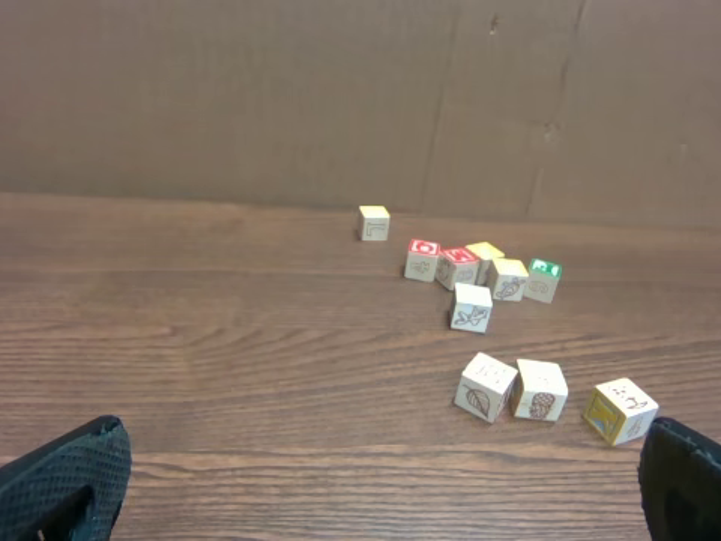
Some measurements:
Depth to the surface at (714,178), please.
65 centimeters.

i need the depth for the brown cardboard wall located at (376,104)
57 centimeters.

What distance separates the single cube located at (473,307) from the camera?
41 centimeters.

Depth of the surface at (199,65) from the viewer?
54 centimeters.

